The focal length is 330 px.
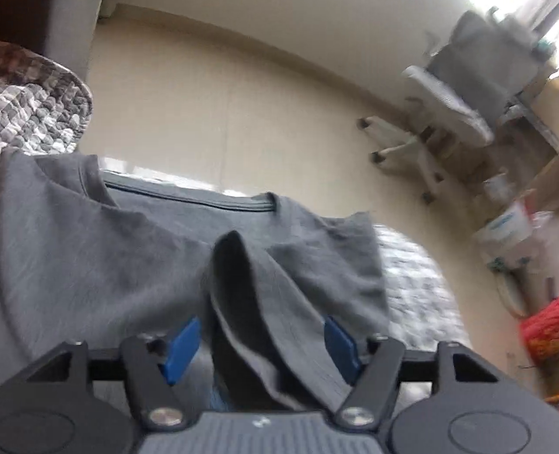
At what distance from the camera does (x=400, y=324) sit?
27.6 cm

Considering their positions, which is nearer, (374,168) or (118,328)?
(118,328)

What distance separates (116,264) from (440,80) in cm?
174.5

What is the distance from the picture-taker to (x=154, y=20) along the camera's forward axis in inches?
57.82

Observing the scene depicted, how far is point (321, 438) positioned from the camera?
5.2cm

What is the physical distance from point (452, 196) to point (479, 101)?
1.958ft

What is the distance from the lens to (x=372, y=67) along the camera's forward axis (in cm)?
179.5

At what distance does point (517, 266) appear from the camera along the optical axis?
1.371 m

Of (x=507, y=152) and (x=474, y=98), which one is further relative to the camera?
(x=507, y=152)

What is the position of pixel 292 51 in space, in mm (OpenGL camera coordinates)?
(87, 1021, -1717)

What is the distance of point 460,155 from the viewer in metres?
1.875

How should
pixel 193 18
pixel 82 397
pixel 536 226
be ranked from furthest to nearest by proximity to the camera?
pixel 193 18, pixel 536 226, pixel 82 397

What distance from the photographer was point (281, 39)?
1658 millimetres

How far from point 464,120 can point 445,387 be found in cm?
139.7

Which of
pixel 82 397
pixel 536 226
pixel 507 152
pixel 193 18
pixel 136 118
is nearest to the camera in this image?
pixel 82 397

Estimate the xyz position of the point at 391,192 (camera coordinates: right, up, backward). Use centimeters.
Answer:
(49.2, 15.5, -137.4)

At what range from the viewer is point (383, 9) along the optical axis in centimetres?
152.0

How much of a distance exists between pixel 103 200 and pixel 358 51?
1926 mm

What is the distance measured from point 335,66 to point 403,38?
0.476 m

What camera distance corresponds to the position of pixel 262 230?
0.272 m

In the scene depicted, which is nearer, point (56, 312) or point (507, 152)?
point (56, 312)

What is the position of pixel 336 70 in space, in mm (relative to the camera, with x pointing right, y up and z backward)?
(354, 948, -1815)

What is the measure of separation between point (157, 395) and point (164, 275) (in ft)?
0.453
